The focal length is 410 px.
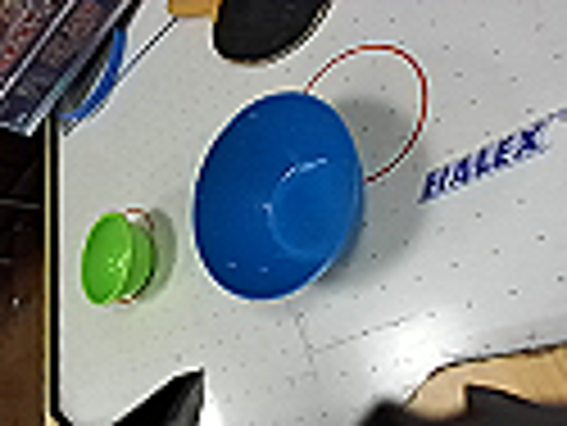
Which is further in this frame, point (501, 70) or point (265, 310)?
point (265, 310)

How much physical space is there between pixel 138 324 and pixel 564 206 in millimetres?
431

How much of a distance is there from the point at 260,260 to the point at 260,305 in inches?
1.90

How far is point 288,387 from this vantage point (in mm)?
333

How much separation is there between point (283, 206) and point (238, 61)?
0.177 m

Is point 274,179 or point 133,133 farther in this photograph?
point 133,133

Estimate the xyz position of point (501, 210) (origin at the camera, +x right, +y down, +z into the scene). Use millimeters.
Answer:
(135, -1, 259)

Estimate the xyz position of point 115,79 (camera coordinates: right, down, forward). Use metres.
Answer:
(-0.262, -0.209, 0.631)

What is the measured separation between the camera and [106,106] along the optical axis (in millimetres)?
643

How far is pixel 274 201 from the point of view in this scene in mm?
375

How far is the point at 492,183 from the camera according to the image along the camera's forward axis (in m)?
0.265

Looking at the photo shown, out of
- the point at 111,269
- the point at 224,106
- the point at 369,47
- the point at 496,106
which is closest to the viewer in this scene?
the point at 496,106

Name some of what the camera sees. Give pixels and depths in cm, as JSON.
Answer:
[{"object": "blue bowl", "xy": [274, 197], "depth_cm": 37.6}, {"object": "white gaming table", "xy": [532, 256], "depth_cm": 24.4}]

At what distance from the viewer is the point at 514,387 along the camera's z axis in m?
0.226

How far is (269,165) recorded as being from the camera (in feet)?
1.200

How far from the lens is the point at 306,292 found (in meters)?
0.340

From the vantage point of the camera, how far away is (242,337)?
1.230ft

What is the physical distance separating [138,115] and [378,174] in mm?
390
